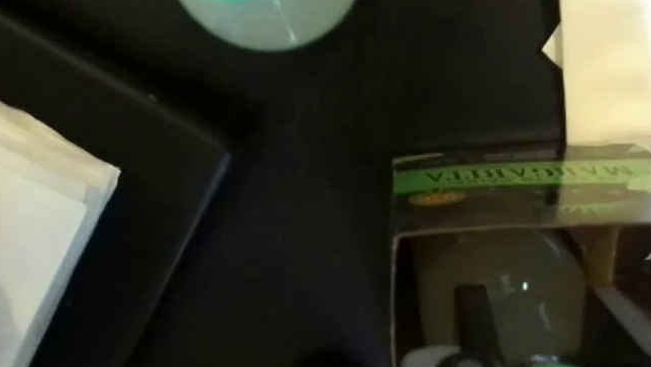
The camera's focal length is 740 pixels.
| distance from camera to the surface at <7, 92> (inches) | 10 |
| Euclidean the small green carton @ <613, 187>–the surface at <336, 57> (inches) | 5 |
| the surface at <628, 143> camera range (inches) | 11 |
| est. distance the surface at <7, 92> to the surface at <327, 49> (inches) | 4 |
| nearer the camera, the small green carton @ <613, 187> or the surface at <327, 49> | small green carton @ <613, 187> |
| depth to the surface at <246, 330> (inches) | 12 |
| nearer to lens (the surface at <336, 57> / the surface at <295, 31>) | surface at <295, 31> |
